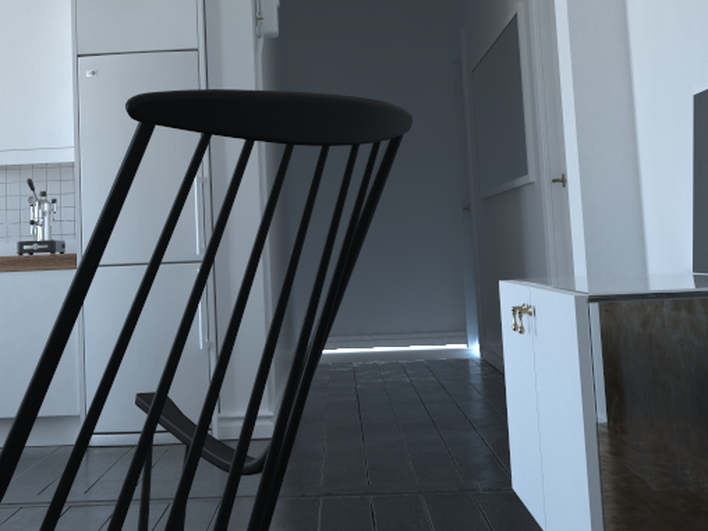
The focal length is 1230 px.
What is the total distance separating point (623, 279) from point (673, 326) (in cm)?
541

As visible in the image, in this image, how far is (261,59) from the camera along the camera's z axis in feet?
19.5

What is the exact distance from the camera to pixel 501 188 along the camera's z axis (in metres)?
7.62

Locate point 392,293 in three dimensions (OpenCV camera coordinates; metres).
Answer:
(0.32, 0.22, 10.59)

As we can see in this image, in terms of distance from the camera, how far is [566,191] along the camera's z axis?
5921mm

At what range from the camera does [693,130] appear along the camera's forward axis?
140 inches

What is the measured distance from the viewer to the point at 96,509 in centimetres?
429

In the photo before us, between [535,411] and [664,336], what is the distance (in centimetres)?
443

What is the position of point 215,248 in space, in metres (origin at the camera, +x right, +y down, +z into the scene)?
(-0.14, -0.02, 1.22)

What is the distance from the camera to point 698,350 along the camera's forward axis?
7606mm

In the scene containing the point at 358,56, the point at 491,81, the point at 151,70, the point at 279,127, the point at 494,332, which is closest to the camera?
the point at 279,127

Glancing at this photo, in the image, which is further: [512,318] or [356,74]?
[356,74]

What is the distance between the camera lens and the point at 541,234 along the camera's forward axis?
641 centimetres

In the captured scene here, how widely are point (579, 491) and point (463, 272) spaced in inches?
297

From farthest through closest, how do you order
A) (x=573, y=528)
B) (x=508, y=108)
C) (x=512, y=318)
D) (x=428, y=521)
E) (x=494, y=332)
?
(x=494, y=332), (x=508, y=108), (x=428, y=521), (x=512, y=318), (x=573, y=528)

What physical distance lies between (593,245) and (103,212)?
330 centimetres

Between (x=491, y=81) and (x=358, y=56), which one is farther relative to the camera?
(x=358, y=56)

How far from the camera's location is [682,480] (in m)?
7.35

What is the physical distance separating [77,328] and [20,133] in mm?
1056

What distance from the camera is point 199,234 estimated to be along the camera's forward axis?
5638 mm

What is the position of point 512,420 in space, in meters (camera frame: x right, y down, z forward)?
(0.46, 0.44, 3.72)

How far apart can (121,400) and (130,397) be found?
40mm
